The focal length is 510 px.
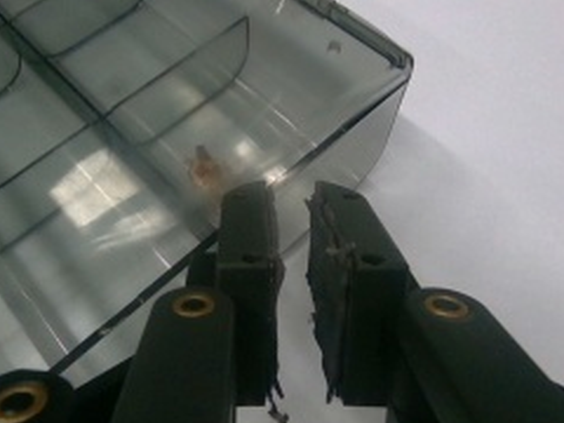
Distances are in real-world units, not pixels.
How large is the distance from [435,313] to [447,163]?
0.110m

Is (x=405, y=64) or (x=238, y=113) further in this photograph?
(x=238, y=113)

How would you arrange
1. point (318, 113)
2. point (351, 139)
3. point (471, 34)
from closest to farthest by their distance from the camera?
point (351, 139), point (318, 113), point (471, 34)

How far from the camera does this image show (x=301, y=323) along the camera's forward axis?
14.4cm

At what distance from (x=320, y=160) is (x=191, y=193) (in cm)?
6.7

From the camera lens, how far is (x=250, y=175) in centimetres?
16.7

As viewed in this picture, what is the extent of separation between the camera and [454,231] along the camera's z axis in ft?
0.527

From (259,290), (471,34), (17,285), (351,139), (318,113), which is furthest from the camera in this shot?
(471,34)

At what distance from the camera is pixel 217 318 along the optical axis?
0.226 ft

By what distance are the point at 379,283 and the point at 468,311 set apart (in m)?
0.013

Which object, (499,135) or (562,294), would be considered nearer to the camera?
(562,294)

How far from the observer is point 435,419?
65 millimetres

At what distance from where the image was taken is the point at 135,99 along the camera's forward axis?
18.1 cm

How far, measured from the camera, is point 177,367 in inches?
2.35

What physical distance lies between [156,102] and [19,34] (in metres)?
0.056

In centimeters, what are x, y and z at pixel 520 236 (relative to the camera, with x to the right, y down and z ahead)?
(7.1, 0.7, 16.0)

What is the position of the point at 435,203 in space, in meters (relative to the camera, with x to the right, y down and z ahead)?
(0.048, -0.003, 0.165)

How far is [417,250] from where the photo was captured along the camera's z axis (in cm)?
15.7

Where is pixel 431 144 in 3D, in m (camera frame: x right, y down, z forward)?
(0.050, -0.023, 0.176)

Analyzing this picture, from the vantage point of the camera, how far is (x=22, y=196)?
6.36 inches

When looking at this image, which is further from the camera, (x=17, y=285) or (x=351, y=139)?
(x=17, y=285)

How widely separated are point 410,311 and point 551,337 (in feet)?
0.310

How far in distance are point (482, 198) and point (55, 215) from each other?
0.136 meters
